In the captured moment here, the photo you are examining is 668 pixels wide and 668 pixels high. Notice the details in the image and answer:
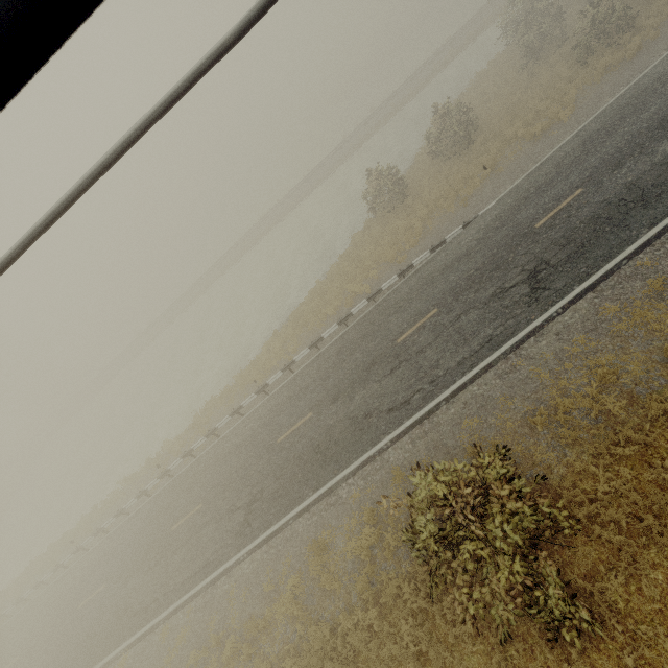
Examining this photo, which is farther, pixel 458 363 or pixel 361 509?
pixel 458 363

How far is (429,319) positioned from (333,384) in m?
5.33

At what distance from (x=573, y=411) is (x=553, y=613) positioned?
482 cm

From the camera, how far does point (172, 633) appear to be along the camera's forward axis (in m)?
13.4

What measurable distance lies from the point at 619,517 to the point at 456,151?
2264cm

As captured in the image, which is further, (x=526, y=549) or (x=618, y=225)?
(x=618, y=225)

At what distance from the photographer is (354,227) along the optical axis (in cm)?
2708

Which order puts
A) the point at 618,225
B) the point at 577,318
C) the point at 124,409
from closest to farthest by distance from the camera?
the point at 577,318 → the point at 618,225 → the point at 124,409

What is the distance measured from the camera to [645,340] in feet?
30.2

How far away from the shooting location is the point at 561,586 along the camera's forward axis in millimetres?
6090

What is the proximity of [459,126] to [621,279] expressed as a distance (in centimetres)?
1629

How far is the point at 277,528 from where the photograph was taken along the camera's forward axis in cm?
1305

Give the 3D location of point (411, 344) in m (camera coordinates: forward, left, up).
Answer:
(14.25, -3.32, -0.47)

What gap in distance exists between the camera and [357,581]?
971cm

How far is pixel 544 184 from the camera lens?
15.1 m

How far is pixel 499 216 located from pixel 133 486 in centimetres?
2793

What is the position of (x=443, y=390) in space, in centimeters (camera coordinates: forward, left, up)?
(1207, -394, -206)

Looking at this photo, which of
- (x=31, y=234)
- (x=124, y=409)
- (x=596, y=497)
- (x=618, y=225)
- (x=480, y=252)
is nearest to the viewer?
(x=31, y=234)

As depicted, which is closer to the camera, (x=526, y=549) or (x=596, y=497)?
(x=526, y=549)

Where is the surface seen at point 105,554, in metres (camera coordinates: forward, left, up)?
(19.53, 13.34, -12.91)
